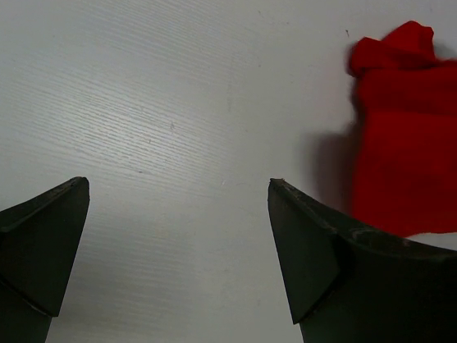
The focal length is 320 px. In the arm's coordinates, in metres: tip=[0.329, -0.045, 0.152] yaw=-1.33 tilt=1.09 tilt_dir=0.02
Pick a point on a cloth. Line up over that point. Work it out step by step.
Cloth: at (404, 178)
Spot straight below the gripper: (120, 192)
Gap right in the image: about 0.261 m
Gap up in the image: about 0.015 m
Image right, in the arm's axes = (cos(yaw), sin(yaw)) = (cos(-1.33), sin(-1.33)) = (0.238, -0.971)
Image up, in the arm's axes = (-sin(yaw), cos(yaw)) = (0.971, 0.238)
Move = gap right * image right + gap up * image up = 0.261 * (0.238, -0.971) + 0.015 * (0.971, 0.238) = (0.077, -0.250) m
Goal = tip + move = (0.329, -0.045) + (0.077, -0.250) = (0.406, -0.295) m
Distance to move = sqrt(0.077^2 + (-0.250)^2) = 0.262 m
Lined up already (within 0.02 m)? 0.262 >= 0.02, so no
